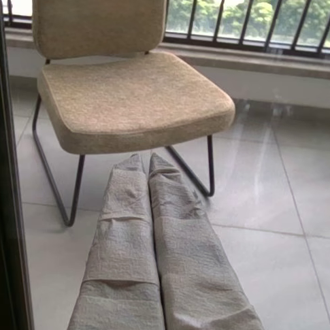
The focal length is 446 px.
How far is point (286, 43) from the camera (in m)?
2.139
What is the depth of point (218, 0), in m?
2.026
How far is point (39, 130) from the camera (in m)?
2.054
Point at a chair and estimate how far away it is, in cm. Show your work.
Position in the image: (121, 74)
Edge pixels: (37, 84), (213, 82)
Size in pixels = sqrt((213 - 37)**2 + (84 - 82)**2) = 176 px
Real size ~ 65.0 cm
Depth = focal length * real size / size in pixels = 446 * 65.0 / 176 = 164.7 cm
